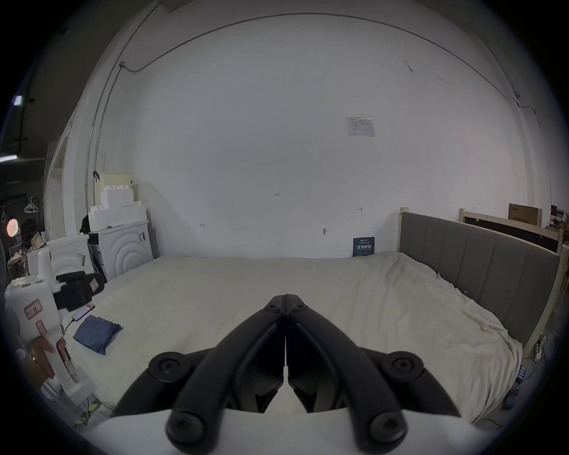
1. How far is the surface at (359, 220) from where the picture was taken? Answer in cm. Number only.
117.4
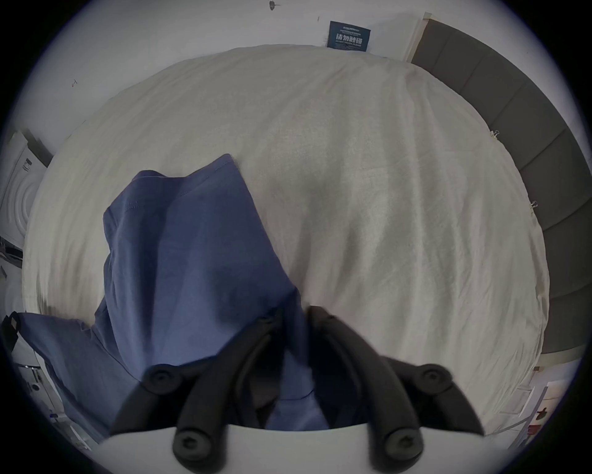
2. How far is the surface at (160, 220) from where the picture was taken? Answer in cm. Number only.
12.6
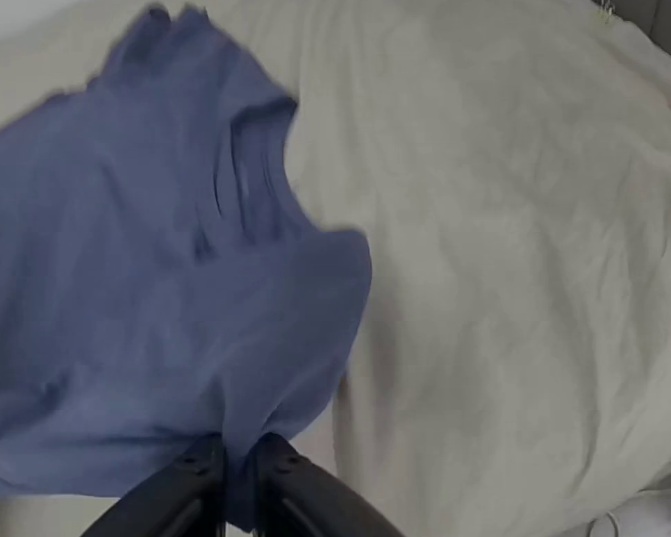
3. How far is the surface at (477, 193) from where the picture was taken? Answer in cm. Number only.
27.3
